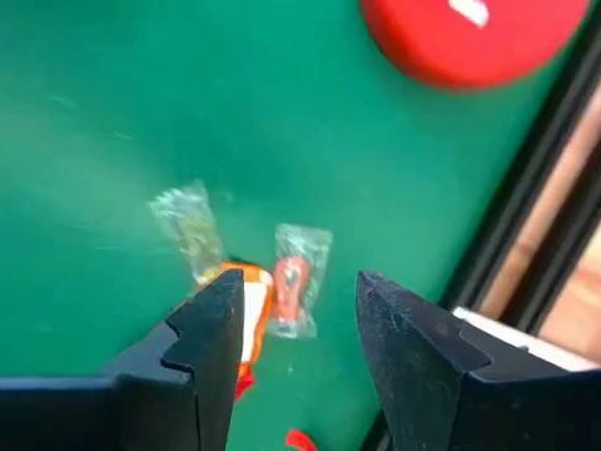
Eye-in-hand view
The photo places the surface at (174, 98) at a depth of two hundred fifty-nine millimetres.
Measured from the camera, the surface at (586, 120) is two hundred ninety-nine millimetres away.
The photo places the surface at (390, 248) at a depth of three hundred two millimetres.
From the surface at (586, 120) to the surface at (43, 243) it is three hundred eighty-five millimetres.
